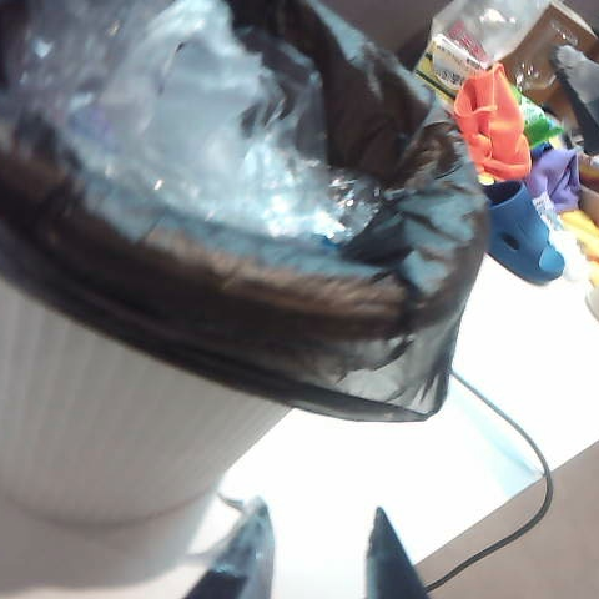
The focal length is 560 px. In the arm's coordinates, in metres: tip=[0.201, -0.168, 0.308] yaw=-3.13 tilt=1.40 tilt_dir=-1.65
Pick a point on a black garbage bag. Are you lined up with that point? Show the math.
Black garbage bag: pixel (343, 333)
Spot straight below the gripper: below the picture
Error right in the picture ≈ 0.017 m
Error up in the picture ≈ 0.090 m
Picture right, in the arm's axes = (cos(yaw), sin(yaw)) = (cos(-3.13), sin(-3.13)) = (-1.000, -0.012)
Picture up, in the arm's axes = (-sin(yaw), cos(yaw)) = (0.012, -1.000)
Move = error right × picture right + error up × picture up = 0.017 × (-1.000, -0.012) + 0.090 × (0.012, -1.000) = (-0.016, -0.090) m
Target = tip + move = (0.201, -0.168) + (-0.016, -0.090) = (0.185, -0.258) m
Distance to move = √((-0.016)² + (-0.090)²) = 0.091 m
Lined up (within 0.02 m)? 0.091 ≥ 0.02, so no
